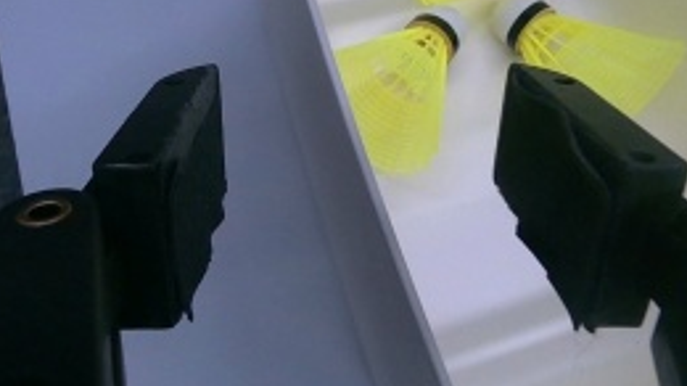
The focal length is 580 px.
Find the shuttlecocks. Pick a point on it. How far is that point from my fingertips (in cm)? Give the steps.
Where the fingertips would meet: pixel (347, 107), depth ≈ 10.8 cm
Shuttlecocks: pixel (397, 88), depth ≈ 24.4 cm
Forward = object depth − fingertip depth = 24.4 − 10.8 = 13.6 cm
Right of the fingertips ≈ 2.7 cm
Down from the fingertips ≈ -1.4 cm
Straight-line distance = √(forward² + right² + down²) = √(13.6² + 2.7² + (-1.4)²) = 13.9 cm
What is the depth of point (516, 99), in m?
0.102
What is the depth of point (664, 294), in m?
0.075
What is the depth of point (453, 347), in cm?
24.9
